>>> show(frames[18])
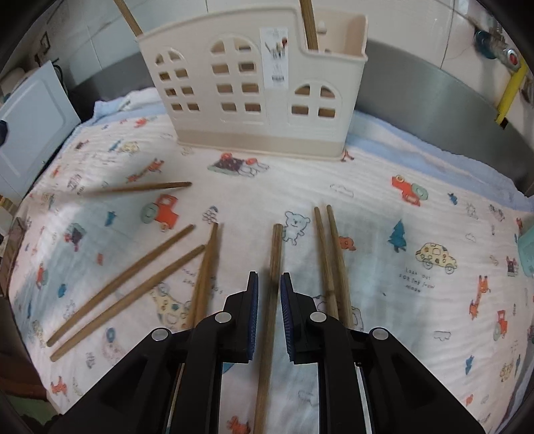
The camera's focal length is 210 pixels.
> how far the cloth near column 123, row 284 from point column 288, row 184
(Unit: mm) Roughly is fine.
166 mm
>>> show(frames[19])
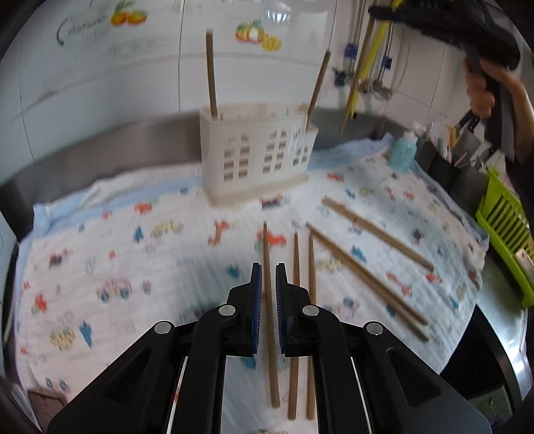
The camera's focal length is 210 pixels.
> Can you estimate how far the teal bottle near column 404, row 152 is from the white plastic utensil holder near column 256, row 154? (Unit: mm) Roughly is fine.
462 mm
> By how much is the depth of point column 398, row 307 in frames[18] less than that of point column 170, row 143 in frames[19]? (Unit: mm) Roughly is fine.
213 mm
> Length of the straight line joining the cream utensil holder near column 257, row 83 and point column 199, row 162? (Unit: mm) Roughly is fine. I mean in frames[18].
100 mm
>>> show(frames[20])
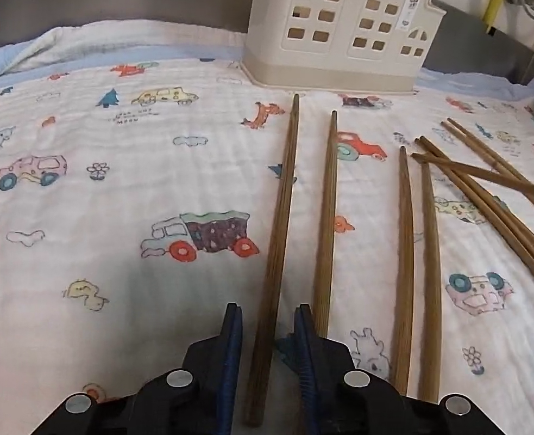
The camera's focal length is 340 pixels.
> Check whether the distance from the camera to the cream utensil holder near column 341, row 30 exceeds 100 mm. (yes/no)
yes
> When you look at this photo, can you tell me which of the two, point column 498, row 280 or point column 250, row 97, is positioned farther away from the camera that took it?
point column 250, row 97
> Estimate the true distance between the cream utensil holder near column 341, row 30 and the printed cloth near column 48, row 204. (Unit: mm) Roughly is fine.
254 mm
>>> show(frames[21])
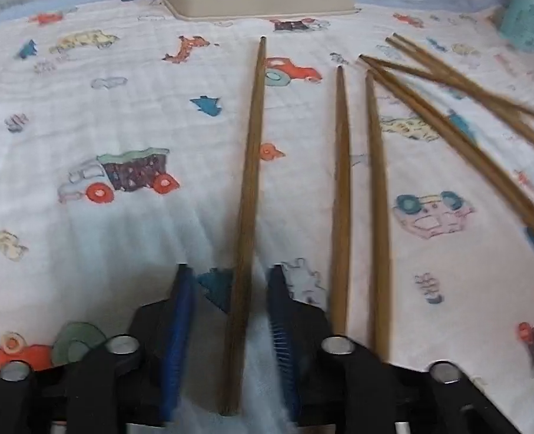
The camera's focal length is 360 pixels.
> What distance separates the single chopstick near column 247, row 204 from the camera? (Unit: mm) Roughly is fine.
155 mm
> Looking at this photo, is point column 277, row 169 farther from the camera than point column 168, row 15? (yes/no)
no
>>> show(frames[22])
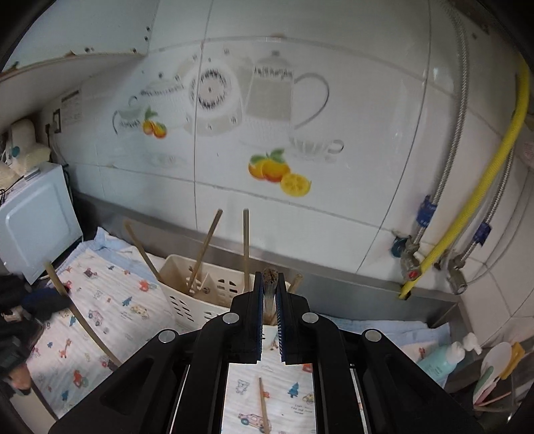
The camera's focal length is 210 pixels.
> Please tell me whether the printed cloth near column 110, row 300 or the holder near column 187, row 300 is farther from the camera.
the printed cloth
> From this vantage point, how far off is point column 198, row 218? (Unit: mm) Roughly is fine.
394 mm
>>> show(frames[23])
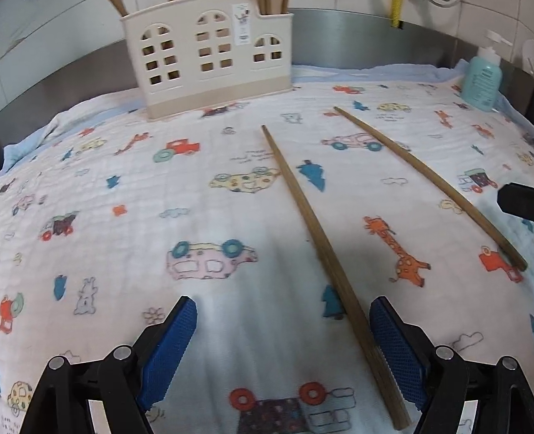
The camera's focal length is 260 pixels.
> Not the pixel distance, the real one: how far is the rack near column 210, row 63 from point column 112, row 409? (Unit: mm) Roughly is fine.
307 mm
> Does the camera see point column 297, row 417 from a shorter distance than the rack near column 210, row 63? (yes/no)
yes
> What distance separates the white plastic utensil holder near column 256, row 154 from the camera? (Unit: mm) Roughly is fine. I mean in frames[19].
286 mm
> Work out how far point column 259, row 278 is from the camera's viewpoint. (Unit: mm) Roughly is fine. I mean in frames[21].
136 mm
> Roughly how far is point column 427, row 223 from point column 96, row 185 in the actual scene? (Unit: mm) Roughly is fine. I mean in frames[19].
658 mm
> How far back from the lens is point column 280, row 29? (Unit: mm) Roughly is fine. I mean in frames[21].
266 mm
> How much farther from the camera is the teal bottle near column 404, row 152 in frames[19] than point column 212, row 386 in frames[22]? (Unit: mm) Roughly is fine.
436 mm
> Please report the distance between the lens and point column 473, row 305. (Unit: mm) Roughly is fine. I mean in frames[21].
143 mm
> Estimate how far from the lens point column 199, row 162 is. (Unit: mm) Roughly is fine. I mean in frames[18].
195 mm
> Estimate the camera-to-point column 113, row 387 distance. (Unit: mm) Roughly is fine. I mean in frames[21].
64 mm
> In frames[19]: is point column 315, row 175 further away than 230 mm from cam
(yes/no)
yes
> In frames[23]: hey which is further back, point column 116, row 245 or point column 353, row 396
point column 116, row 245
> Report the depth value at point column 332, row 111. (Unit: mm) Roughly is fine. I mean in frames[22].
234 mm
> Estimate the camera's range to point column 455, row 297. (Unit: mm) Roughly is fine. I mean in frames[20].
151 mm
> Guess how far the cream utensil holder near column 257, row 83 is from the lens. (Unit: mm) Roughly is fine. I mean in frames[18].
130 mm
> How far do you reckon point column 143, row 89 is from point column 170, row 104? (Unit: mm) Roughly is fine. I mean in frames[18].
237 mm
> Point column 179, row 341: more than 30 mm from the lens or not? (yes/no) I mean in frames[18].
yes
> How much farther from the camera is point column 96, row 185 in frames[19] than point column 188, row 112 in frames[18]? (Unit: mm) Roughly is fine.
106 mm
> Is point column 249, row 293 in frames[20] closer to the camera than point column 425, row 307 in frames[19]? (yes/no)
yes
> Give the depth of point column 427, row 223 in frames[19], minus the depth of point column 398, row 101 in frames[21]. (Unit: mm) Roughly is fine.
125 mm
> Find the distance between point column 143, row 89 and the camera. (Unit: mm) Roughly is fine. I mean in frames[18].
283 mm
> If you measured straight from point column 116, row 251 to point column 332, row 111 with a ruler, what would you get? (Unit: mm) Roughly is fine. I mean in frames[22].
589 mm
